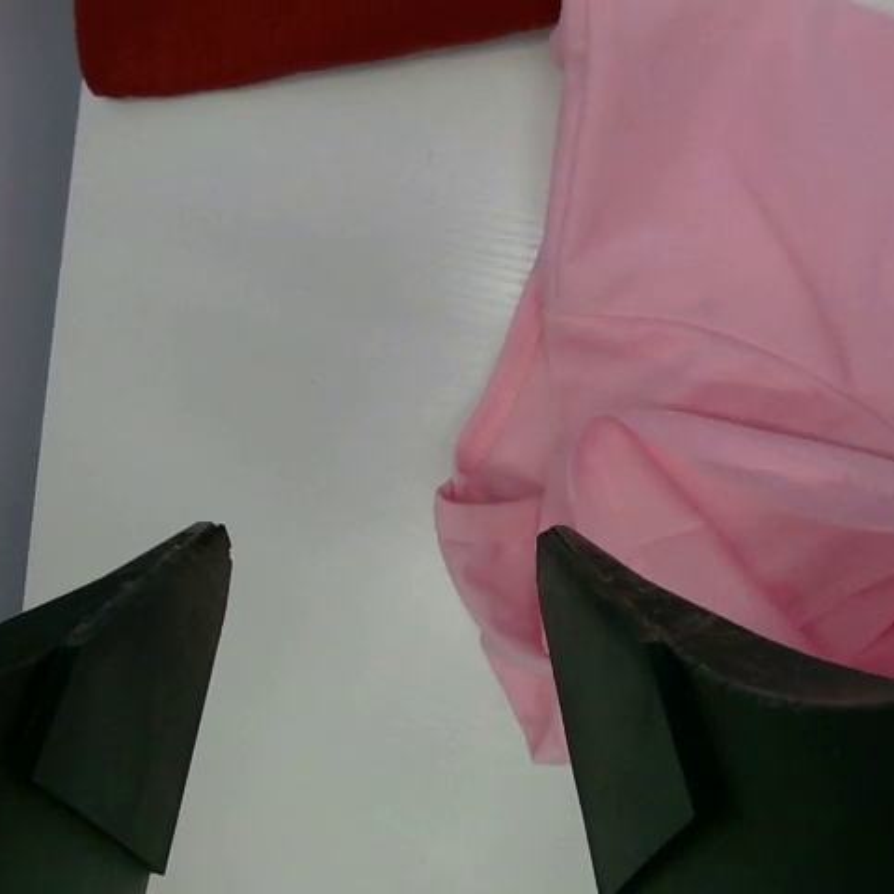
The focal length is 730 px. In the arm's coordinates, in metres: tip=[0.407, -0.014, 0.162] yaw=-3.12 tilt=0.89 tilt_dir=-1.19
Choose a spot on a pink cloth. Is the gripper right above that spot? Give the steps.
Pink cloth: pixel (742, 390)
Going straight down, the gripper lands at: (534, 474)
Gap right in the image ≈ 0.071 m
Gap up in the image ≈ 0.030 m
Image right, in the arm's axes = (cos(yaw), sin(yaw)) = (cos(-3.12), sin(-3.12)) = (-1.000, -0.022)
Image up, in the arm's axes = (-sin(yaw), cos(yaw)) = (0.022, -1.000)
Move = gap right · image right + gap up · image up = 0.071 · (-1.000, -0.022) + 0.030 · (0.022, -1.000) = (-0.070, -0.032) m
Target = tip + move = (0.407, -0.014) + (-0.070, -0.032) = (0.337, -0.046) m
Length of the move = √((-0.070)² + (-0.032)²) = 0.077 m
Lined up (within 0.02 m)? 0.077 ≥ 0.02, so no
